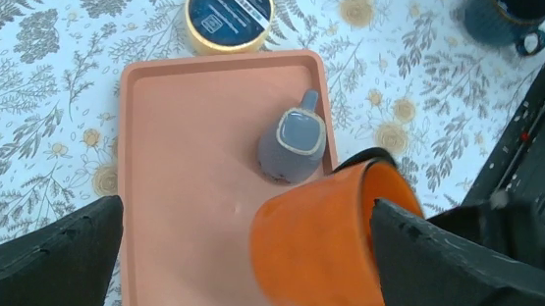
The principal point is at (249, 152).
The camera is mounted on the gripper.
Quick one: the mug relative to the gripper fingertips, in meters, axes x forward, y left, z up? (0.078, -0.042, -0.029)
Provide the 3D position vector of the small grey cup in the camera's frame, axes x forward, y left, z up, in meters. (0.377, -0.037, 0.008)
